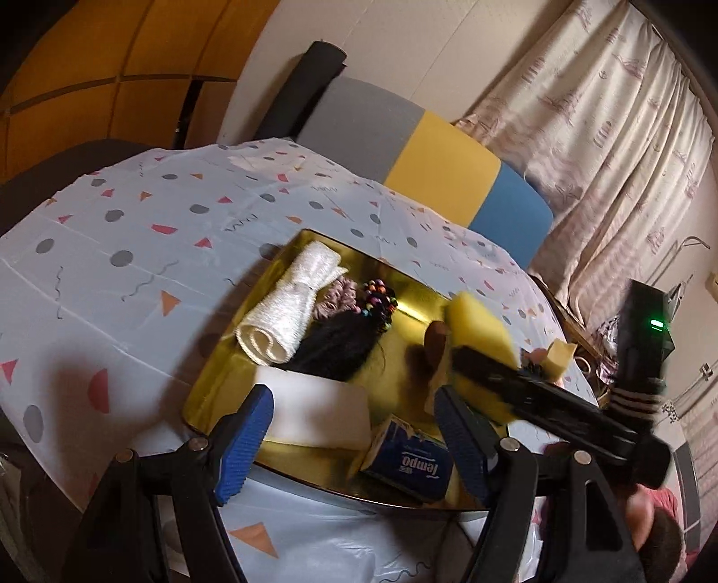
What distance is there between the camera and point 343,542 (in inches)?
5.98

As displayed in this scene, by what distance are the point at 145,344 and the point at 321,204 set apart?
434mm

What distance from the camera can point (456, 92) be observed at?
88.8 cm

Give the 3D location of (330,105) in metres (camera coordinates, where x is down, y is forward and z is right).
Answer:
(-0.791, 0.831, -0.084)

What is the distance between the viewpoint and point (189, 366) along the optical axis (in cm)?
19.8

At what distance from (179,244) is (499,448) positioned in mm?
359

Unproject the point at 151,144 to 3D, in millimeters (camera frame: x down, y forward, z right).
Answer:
(-625, 668, -744)

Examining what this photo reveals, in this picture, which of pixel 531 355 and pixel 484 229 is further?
pixel 484 229

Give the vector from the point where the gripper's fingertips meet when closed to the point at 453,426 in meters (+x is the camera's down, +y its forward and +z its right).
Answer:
(0.009, -0.037, 0.039)

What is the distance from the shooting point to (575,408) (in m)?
0.097

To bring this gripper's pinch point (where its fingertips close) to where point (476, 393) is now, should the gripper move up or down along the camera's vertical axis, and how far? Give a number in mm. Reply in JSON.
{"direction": "down", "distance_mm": 25}

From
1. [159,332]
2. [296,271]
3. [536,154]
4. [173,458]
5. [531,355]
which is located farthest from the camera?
[536,154]

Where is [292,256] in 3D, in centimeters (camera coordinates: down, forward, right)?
(-6.7, 31.6, -7.1)

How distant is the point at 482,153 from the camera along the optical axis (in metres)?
0.896

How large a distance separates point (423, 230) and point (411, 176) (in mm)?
385

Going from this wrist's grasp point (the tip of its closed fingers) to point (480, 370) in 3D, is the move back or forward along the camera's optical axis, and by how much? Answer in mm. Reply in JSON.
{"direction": "forward", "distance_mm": 22}

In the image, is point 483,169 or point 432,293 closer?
point 432,293

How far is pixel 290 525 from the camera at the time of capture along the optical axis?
0.148 m

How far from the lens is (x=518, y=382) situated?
0.404 ft

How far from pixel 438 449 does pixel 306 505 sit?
120mm

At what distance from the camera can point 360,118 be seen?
84.9 centimetres

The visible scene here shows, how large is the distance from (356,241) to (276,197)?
0.173 m

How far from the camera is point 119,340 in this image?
0.174 metres

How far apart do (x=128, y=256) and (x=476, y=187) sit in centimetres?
111.6

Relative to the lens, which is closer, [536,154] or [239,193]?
[239,193]

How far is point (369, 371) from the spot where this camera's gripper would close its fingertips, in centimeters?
15.7

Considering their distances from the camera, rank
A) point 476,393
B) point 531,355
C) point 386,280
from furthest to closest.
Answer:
point 531,355
point 386,280
point 476,393
